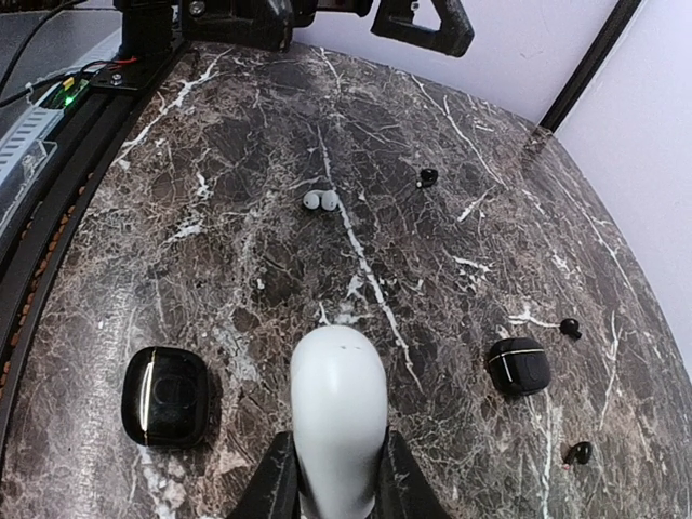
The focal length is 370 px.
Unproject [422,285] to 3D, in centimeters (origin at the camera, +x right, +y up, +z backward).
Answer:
(6.6, -2.0, -27.9)

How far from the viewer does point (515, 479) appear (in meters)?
0.20

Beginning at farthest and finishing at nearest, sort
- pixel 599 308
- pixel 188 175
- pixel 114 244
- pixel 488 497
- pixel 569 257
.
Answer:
pixel 569 257 → pixel 599 308 → pixel 188 175 → pixel 114 244 → pixel 488 497

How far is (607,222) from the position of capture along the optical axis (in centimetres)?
49.2

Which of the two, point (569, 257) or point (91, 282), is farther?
point (569, 257)

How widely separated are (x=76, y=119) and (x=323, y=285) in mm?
285

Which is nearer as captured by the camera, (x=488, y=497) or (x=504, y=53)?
(x=488, y=497)

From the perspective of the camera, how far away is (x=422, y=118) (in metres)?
0.47

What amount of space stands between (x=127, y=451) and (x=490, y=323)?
26.7cm

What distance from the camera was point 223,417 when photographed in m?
0.18

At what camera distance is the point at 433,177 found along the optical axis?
0.36 metres

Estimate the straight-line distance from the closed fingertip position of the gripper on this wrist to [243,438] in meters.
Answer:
0.10

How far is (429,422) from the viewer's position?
212 mm

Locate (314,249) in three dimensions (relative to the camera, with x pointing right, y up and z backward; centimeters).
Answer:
(-1.6, 0.8, -27.0)

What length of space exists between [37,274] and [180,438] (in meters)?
0.15

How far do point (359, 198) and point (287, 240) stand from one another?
3.43 inches

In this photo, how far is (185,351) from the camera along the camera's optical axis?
0.18 metres

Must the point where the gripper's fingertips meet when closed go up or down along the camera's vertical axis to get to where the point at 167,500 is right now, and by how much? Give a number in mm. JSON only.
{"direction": "down", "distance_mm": 65}

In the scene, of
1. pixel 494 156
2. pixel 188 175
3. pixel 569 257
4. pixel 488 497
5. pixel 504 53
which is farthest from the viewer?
pixel 504 53

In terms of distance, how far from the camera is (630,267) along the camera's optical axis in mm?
435

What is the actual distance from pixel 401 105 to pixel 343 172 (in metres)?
0.21

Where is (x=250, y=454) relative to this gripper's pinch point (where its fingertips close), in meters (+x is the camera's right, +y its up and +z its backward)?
(-0.045, -0.049, -0.078)

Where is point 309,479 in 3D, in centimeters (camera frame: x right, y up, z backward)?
(-0.6, -5.4, -8.1)

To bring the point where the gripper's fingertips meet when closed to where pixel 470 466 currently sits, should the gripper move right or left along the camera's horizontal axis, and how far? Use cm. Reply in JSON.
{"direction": "right", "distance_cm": 8.5}

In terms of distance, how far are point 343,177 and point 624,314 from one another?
0.38m

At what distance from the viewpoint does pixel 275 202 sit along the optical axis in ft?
0.94

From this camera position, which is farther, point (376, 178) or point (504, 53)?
point (504, 53)
